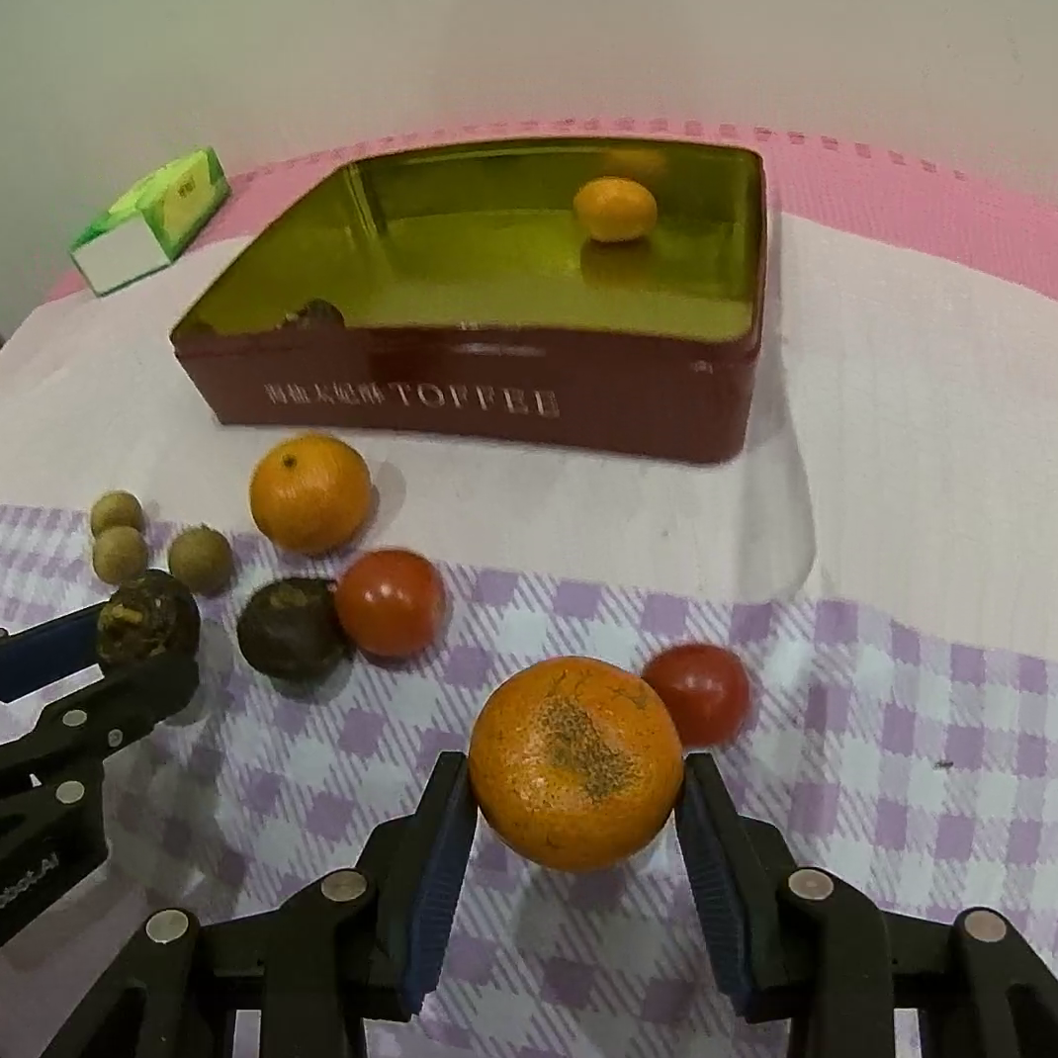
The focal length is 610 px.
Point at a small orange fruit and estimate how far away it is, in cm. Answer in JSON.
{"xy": [574, 751], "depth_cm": 10.4}
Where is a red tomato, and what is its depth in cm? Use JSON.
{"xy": [701, 680], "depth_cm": 14.0}
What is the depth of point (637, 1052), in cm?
12.2
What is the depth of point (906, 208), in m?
0.279
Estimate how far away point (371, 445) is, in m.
0.217
